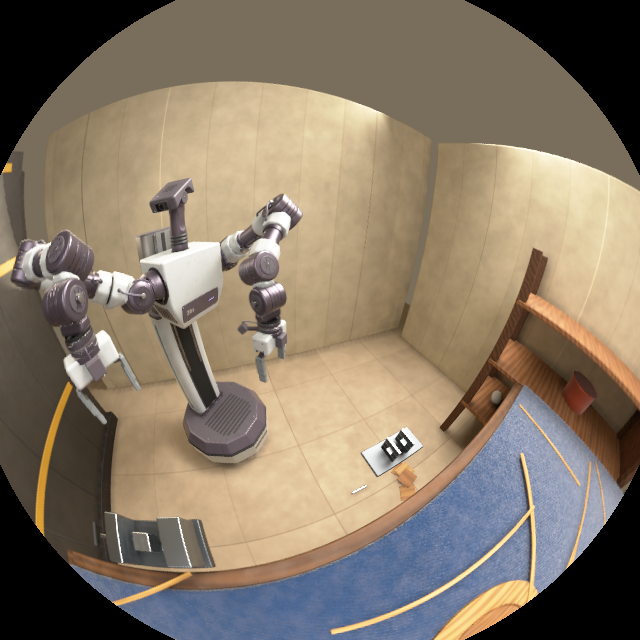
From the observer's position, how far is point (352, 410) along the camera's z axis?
1439mm

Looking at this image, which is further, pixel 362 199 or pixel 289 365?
pixel 289 365

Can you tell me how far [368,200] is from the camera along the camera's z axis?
1458 millimetres

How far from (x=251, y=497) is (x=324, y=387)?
994 mm

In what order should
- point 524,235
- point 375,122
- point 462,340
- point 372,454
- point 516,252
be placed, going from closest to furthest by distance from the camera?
point 372,454 → point 524,235 → point 516,252 → point 375,122 → point 462,340

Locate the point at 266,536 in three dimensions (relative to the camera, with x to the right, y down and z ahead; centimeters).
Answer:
(-27.3, 110.3, 64.5)

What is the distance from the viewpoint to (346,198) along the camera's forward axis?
1.38 m

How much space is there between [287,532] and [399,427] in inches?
39.99

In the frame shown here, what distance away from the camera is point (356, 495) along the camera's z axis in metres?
0.89

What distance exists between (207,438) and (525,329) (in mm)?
2144

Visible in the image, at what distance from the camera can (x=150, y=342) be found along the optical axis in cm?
123.9

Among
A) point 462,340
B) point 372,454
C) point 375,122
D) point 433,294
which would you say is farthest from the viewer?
point 433,294

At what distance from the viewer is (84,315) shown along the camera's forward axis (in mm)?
183

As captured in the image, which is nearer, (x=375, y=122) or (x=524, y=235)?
(x=524, y=235)

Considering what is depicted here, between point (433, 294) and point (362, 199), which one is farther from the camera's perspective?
point (433, 294)

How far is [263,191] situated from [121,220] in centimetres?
94.6

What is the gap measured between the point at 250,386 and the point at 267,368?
0.24 m

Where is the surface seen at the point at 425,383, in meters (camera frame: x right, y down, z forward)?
(0.949, 0.571, 1.682)

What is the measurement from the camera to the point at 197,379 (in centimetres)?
93.9

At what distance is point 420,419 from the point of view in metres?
1.36

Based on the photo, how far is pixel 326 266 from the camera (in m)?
1.61

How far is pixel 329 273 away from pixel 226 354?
1068 mm

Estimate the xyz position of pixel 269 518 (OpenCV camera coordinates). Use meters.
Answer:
(-0.266, 1.045, 0.741)
